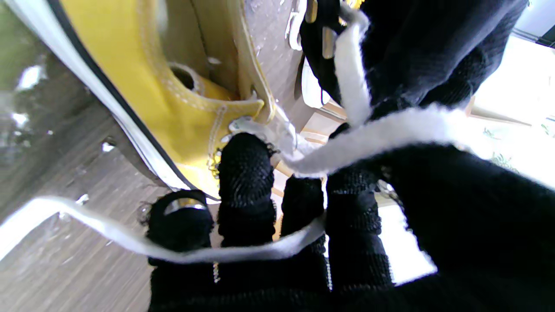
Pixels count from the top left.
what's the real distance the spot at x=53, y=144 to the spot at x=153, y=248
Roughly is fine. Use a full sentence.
The vector from the spot at x=53, y=144 to the spot at x=153, y=248 has a length of 7 centimetres.
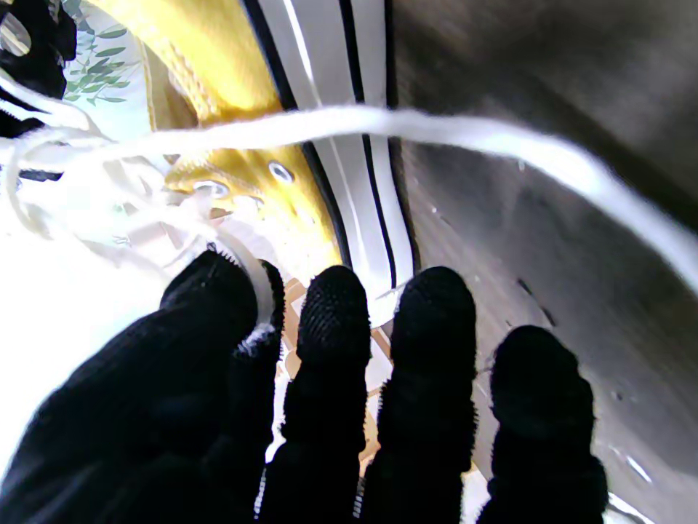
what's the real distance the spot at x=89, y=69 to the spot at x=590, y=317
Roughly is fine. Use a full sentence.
The vector from the spot at x=89, y=69 to the spot at x=590, y=317 has a length of 82 centimetres.
